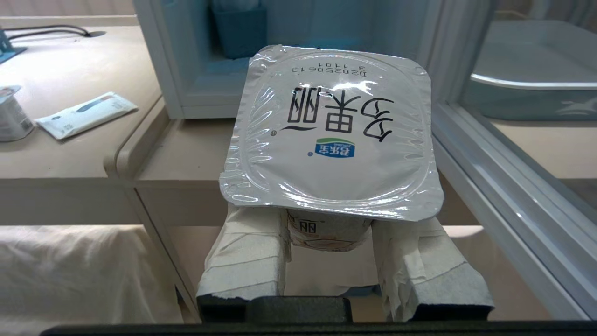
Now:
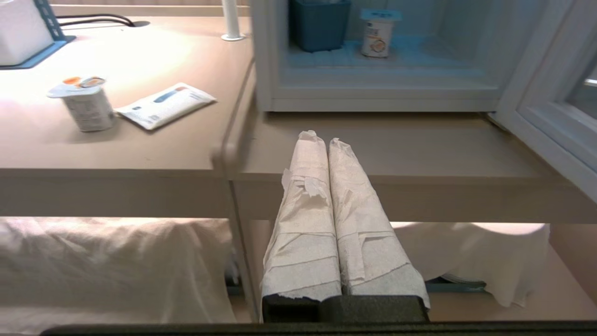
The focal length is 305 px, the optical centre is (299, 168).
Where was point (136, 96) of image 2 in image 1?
[64, 106]
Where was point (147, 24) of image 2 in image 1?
[103, 34]
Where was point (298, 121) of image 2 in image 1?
[210, 127]
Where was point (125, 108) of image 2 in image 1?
[47, 117]
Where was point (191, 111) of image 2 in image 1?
[110, 120]
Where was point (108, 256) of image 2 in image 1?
[55, 263]
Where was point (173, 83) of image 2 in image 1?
[103, 93]
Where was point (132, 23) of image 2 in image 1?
[88, 33]
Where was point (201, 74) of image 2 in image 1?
[134, 83]
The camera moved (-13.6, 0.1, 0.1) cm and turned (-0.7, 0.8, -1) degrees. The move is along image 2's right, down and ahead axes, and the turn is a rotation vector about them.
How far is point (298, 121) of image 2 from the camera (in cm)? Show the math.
Same point in image 1: (210, 127)
Lens distortion: small
Corrected for the turn = (210, 127) rotated by (0.7, -0.8, 1) degrees = (206, 121)
Disparity in x = 206 - 298 = -92 px
Pixels from centre = 206 - 299 = -93 px
Depth = (focal length * move right - pixels from centre * move ahead) / disparity = (305 * (-13.6) - (-93) * 0.1) / (-92) = (-4148 - (-9.3)) / (-92) = -4138.7 / (-92) = 45.0 cm
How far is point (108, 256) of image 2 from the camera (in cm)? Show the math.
Same point in image 1: (55, 263)
Lens distortion: small
Corrected for the turn = (55, 263) rotated by (0.7, -0.8, 1) degrees = (47, 256)
Disparity in x = 47 - 108 = -61 px
Pixels from centre = 47 - 299 = -252 px
Depth = (focal length * move right - pixels from centre * move ahead) / disparity = (305 * (-13.6) - (-252) * 0.1) / (-61) = (-4148 - (-25.2)) / (-61) = -4122.8 / (-61) = 67.6 cm
